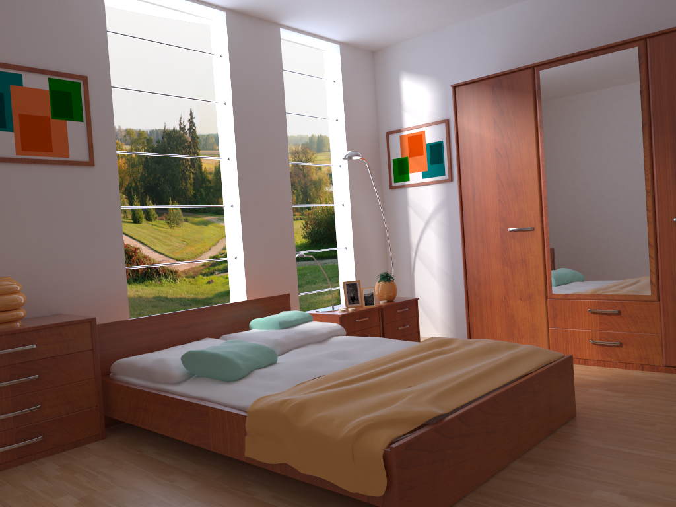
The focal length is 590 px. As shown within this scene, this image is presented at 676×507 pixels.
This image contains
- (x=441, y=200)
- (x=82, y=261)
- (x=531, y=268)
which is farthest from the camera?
(x=441, y=200)

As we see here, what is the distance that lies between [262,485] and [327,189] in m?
5.00

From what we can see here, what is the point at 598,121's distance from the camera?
11.9ft

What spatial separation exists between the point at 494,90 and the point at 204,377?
2.77 meters

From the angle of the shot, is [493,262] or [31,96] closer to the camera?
[31,96]

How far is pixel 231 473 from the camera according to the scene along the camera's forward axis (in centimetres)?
241

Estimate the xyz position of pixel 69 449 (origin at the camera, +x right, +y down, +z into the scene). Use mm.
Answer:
(-1297, 946, 2830)

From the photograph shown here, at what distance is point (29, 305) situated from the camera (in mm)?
3099

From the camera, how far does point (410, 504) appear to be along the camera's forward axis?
71.4 inches

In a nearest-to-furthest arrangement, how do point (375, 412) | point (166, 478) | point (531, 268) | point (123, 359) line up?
point (375, 412) < point (166, 478) < point (123, 359) < point (531, 268)

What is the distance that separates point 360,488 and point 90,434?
1.69m

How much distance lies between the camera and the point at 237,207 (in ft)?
13.7

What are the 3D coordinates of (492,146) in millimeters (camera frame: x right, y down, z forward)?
(1087, -748, 4109)

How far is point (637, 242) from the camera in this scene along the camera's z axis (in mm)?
3517

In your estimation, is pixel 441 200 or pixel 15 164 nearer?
pixel 15 164

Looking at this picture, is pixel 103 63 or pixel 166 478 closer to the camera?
pixel 166 478

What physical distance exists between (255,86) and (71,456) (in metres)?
2.75

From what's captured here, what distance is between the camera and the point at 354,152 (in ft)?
14.6

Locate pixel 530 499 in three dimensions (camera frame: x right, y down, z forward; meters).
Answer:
(0.66, 0.84, 2.00)

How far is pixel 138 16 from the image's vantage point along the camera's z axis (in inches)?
231

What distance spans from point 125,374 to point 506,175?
275 centimetres

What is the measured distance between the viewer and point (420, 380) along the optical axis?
7.95 ft

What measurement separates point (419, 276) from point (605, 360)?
1814mm
